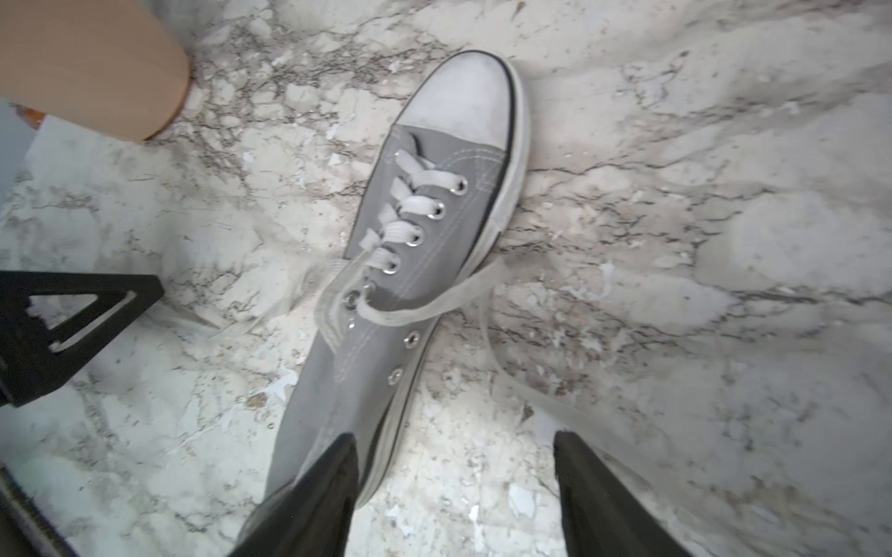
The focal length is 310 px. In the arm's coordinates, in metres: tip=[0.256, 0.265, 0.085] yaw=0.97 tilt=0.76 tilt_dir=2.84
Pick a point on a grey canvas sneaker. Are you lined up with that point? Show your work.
Grey canvas sneaker: at (410, 289)
Where the gripper would land if it went straight down: (489, 415)
Offset right in the image ≈ -0.026 m
Offset up in the image ≈ 0.056 m
Image right, in the arm's axes = (cos(yaw), sin(yaw)) = (cos(0.97), sin(0.97)) = (0.565, 0.825)
Image up, in the arm's axes = (-sin(yaw), cos(yaw)) = (-0.825, 0.565)
Move = offset right × image right + offset up × image up = -0.026 × (0.565, 0.825) + 0.056 × (-0.825, 0.565) = (-0.061, 0.010) m
Goal = tip + move = (0.256, 0.265) + (-0.061, 0.010) = (0.195, 0.275) m
Length of the move = √((-0.061)² + 0.010²) = 0.062 m
Lined up (within 0.02 m)? 0.062 ≥ 0.02, so no
